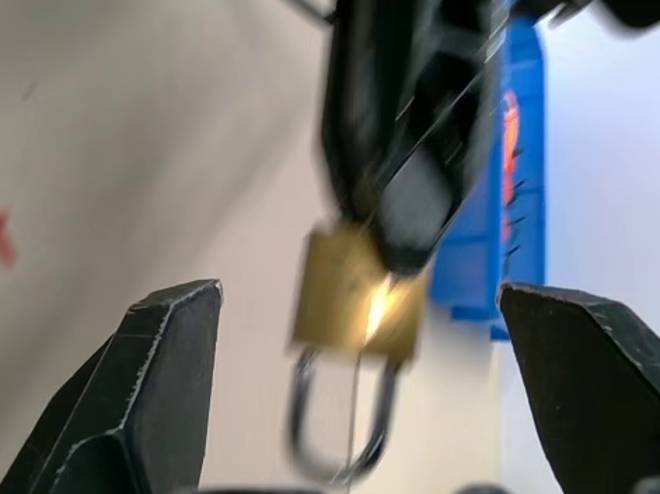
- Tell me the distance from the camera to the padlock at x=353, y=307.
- ~100 mm
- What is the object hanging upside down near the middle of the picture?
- It is a brass padlock with a silver shackle.
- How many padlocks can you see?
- There is one padlock.
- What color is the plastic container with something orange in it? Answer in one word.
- Blue
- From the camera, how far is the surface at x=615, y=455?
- ~68 mm
